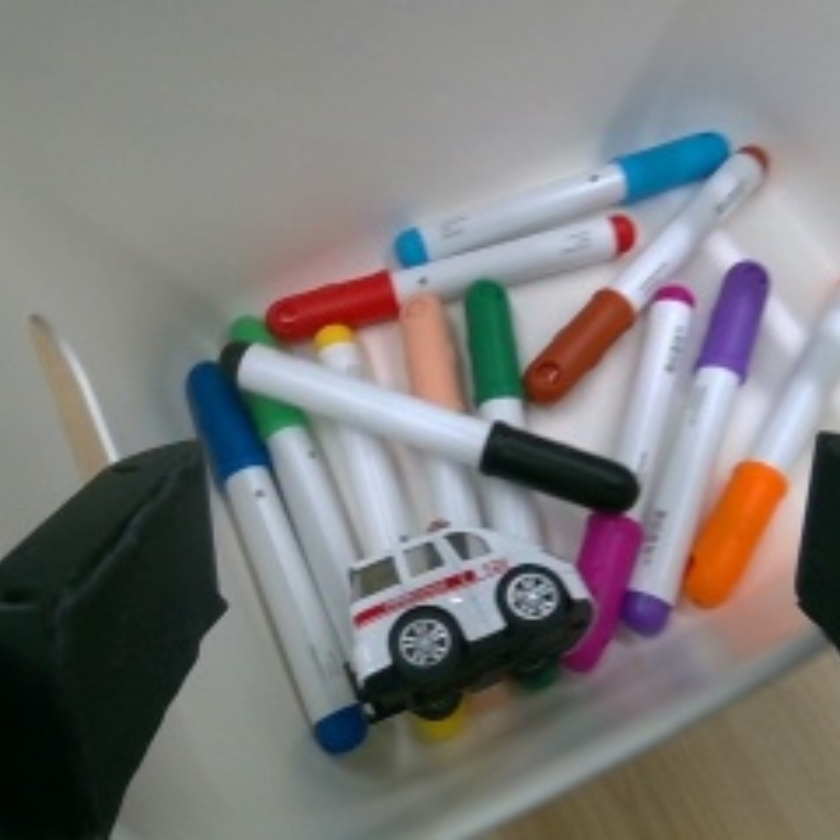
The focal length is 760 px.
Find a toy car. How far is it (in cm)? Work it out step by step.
Location: (474, 607)
Edges: (356, 658), (571, 566)
Size in pixels = sqrt((571 - 356)^2 + (658 - 566)^2) = 234 px
Physical size ≈ 5.8 cm
Depth = focal length * physical size / size in pixels = 760 * 5.8 / 234 = 18.8 cm
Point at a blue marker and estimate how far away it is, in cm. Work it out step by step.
Location: (236, 446)
Edges: (203, 366), (349, 749)
Size in pixels = sqrt((349 - 203)^2 + (749 - 366)^2) = 410 px
Physical size ≈ 12.3 cm
Depth = focal length * physical size / size in pixels = 760 * 12.3 / 410 = 22.8 cm
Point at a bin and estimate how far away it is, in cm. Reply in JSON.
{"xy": [159, 162], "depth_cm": 20.4}
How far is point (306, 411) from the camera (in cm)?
24.2
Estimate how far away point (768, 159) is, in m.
0.280
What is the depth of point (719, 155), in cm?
28.3
